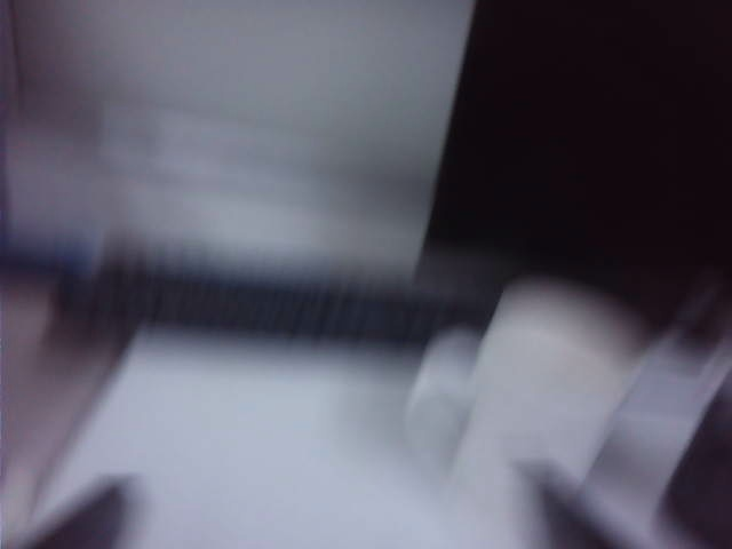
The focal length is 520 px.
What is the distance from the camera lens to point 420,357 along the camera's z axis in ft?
1.550

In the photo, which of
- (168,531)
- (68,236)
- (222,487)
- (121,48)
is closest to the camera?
(168,531)

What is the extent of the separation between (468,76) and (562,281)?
212 mm

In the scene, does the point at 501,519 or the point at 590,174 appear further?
the point at 590,174

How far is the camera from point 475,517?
1.079 feet

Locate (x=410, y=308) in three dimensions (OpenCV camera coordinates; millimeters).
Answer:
(35, 33, 534)

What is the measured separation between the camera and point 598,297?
0.508 m

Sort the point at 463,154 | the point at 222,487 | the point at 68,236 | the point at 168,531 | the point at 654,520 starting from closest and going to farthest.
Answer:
the point at 168,531, the point at 222,487, the point at 654,520, the point at 463,154, the point at 68,236

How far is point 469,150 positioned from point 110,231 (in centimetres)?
46.6

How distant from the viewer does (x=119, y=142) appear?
0.615m

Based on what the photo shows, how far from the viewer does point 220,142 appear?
63.8 cm

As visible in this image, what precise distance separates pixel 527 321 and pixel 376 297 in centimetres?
22.3

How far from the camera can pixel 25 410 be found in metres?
0.425

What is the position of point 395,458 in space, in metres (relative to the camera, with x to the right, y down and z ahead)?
(0.014, 0.133, 0.379)

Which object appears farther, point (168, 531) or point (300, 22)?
point (300, 22)

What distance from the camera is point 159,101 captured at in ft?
1.999

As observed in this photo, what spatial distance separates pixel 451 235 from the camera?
0.475 m

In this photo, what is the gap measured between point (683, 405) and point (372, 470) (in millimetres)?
328

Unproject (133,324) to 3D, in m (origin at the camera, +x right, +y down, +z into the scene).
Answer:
(-0.206, 0.041, 0.443)

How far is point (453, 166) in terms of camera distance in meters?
0.448

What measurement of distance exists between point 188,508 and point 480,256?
31.4 centimetres

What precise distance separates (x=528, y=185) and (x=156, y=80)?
17.21 inches

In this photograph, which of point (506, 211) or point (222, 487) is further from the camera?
point (506, 211)
